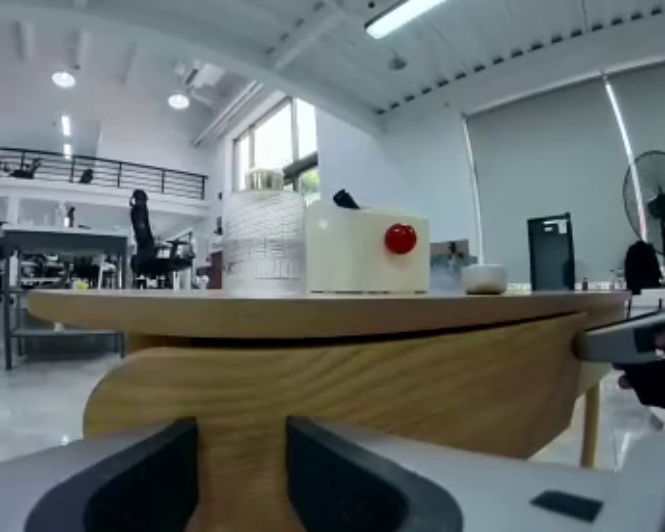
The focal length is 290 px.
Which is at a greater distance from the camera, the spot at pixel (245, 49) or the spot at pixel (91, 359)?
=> The spot at pixel (245, 49).
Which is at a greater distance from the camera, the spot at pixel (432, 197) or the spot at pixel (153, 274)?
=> The spot at pixel (432, 197).
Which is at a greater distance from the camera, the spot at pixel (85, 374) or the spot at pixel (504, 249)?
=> The spot at pixel (504, 249).
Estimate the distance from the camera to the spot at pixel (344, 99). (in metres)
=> 3.60 m.
